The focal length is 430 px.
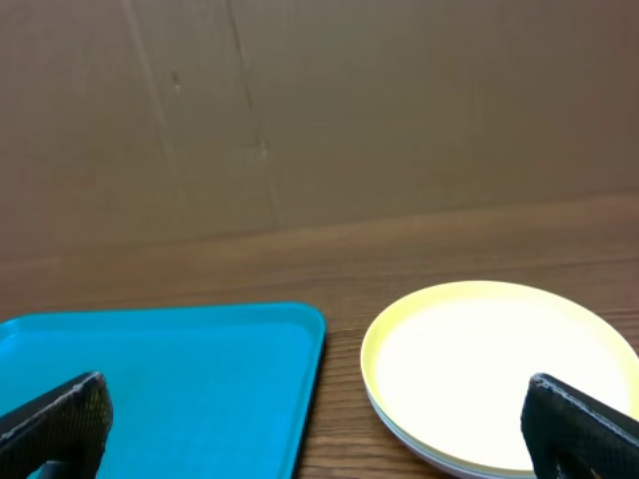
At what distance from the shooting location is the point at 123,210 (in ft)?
2.225

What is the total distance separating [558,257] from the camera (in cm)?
45.4

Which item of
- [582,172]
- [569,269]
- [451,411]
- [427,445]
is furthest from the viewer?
[582,172]

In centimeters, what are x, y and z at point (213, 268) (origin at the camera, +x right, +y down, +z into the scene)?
(-14.1, 3.8, 57.7)

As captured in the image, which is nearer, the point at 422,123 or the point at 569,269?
the point at 569,269

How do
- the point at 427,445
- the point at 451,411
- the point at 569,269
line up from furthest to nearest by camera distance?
the point at 569,269 > the point at 451,411 > the point at 427,445

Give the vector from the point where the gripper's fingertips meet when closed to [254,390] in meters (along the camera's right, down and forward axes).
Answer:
(-0.052, 0.090, 0.261)

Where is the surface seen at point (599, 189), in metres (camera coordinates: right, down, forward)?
(0.365, -0.065, 0.563)

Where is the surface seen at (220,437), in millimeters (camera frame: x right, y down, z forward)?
(-74, 147, 320)

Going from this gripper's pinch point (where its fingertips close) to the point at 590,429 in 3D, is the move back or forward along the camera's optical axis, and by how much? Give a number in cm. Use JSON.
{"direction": "back", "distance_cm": 2.2}

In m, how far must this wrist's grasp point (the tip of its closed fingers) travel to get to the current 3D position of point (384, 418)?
0.211

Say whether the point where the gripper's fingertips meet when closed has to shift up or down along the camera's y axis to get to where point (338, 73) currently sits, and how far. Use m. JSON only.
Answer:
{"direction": "up", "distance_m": 0.244}

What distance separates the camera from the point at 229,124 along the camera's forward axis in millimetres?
593

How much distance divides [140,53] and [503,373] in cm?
56.7

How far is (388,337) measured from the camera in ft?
1.185

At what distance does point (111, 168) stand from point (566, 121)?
2.074 feet

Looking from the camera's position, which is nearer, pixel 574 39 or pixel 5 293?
pixel 574 39

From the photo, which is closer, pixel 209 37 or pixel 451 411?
pixel 451 411

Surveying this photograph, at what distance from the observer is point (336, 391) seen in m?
0.342

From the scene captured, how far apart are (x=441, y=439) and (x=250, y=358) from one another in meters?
0.181

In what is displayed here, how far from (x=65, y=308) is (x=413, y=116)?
0.511m

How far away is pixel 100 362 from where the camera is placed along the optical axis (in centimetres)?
42.7

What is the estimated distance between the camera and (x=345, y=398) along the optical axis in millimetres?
334

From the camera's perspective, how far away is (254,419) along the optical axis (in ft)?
1.076

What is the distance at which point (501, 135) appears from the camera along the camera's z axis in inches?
21.67

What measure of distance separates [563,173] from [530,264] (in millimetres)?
185

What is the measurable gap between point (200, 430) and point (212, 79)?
435mm
